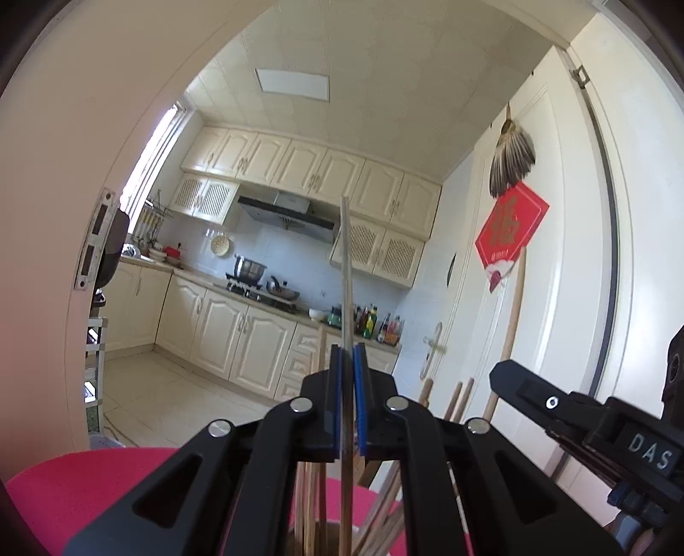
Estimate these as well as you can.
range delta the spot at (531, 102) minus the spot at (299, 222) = -1.61 m
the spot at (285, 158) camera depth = 2.20 m
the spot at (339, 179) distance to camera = 2.20 m
